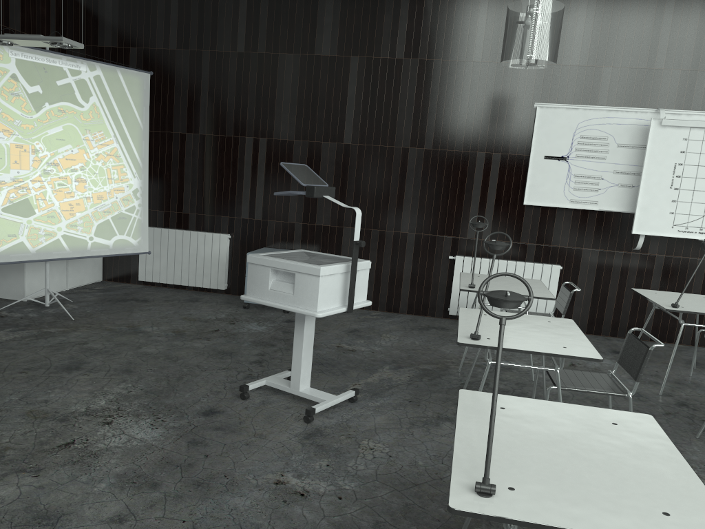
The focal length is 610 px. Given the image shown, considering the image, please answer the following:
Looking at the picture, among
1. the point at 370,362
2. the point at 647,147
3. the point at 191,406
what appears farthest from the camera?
the point at 647,147

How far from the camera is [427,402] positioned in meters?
4.02

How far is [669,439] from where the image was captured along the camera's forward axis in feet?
6.64

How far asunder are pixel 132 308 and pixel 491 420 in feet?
16.4

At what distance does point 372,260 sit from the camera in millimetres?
6535

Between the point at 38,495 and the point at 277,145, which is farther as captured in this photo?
the point at 277,145

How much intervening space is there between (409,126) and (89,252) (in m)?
3.37

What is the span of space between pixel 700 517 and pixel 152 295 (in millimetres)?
5906

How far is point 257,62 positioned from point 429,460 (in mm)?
4789

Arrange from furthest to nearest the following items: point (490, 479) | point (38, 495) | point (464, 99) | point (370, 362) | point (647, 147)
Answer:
point (464, 99) > point (647, 147) > point (370, 362) > point (38, 495) > point (490, 479)

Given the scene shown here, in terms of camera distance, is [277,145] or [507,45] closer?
[507,45]

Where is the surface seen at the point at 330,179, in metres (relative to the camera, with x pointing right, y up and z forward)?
(-0.23, 0.90, 6.49)

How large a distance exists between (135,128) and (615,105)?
467 cm

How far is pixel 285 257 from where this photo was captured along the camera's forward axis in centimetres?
362

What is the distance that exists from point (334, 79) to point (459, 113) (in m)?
1.35

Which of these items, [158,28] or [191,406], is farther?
[158,28]

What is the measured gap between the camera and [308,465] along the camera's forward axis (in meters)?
3.06

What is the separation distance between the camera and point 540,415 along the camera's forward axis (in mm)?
2160

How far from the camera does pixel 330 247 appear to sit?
21.6 ft

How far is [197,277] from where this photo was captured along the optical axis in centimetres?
684

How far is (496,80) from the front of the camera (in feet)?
19.9

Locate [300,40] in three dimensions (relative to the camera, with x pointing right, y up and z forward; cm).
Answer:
(-54, 235, 639)

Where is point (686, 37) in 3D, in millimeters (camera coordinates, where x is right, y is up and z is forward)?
(3133, 2127, 5724)
